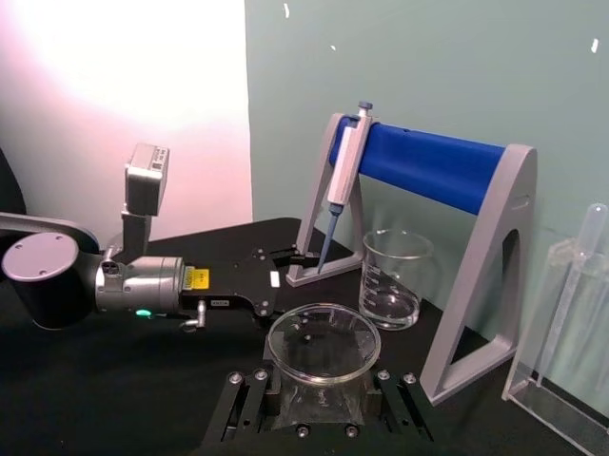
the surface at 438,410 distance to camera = 39 cm
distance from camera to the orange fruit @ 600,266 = not found
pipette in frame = true
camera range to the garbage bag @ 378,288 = not found
